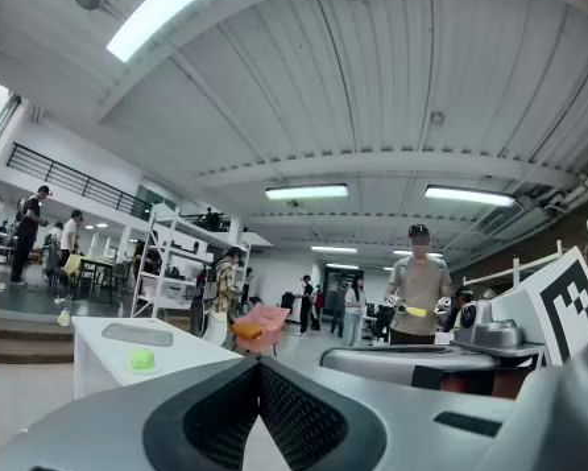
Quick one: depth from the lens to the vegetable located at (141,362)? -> 0.47 m
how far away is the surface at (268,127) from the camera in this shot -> 2.13 m
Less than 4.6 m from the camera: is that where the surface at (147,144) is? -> yes
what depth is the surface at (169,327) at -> 1.02 m
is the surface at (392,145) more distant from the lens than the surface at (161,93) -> yes
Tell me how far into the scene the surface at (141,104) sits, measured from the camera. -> 1.67 m
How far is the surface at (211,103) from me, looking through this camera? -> 1.79 m
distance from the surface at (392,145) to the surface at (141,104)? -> 2.89 m
